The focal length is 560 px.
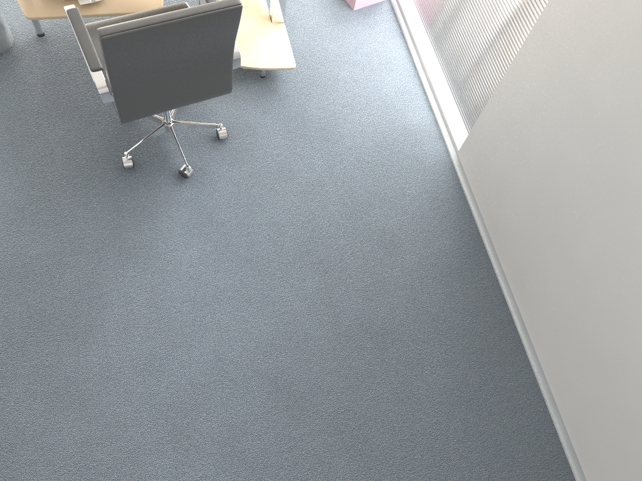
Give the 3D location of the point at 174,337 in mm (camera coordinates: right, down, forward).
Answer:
(-634, 422, 2409)

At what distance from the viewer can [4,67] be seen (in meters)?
2.92

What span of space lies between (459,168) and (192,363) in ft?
5.59

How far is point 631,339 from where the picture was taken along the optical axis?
1982 mm

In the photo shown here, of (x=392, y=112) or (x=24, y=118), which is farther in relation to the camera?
(x=392, y=112)

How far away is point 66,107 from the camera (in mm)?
2864

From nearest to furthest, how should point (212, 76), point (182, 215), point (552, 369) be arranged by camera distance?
point (212, 76)
point (552, 369)
point (182, 215)

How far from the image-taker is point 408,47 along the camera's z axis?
339cm

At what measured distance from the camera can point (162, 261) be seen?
2.56 m

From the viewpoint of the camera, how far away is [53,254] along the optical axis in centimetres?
250

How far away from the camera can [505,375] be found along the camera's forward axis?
8.32ft

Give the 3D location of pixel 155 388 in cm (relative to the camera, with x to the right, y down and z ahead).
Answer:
(-69, 61, 230)

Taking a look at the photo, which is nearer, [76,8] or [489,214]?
[76,8]

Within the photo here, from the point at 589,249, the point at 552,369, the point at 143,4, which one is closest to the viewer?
the point at 589,249

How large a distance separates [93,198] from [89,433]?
42.4 inches

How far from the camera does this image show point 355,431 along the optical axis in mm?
2336

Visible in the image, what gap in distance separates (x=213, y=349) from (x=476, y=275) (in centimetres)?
132

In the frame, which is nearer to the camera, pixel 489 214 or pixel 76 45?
pixel 489 214

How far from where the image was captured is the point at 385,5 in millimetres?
3534

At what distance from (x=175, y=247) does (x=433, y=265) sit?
4.08 ft

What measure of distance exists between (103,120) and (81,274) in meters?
0.86

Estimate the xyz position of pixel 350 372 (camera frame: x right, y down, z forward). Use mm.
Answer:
(131, 581, 2447)
